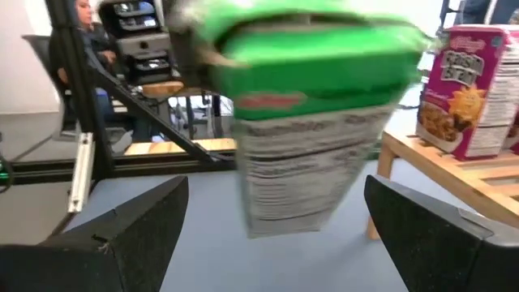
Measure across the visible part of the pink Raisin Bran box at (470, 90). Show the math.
Actual size ≈ 12.6 cm
Opposite edges: (461, 159), (479, 25)
Apparent size = √((479 - 461)² + (159 - 25)²) = 135 px
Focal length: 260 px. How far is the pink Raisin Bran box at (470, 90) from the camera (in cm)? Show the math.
Depth = focal length · actual size / apparent size = 260 · 12.6 / 135 = 24.3 cm
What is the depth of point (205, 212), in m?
0.459
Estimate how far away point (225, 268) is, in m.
0.351
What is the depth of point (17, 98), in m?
3.307
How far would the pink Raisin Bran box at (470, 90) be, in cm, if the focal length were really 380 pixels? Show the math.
Depth = focal length · actual size / apparent size = 380 · 12.6 / 135 = 35.5 cm
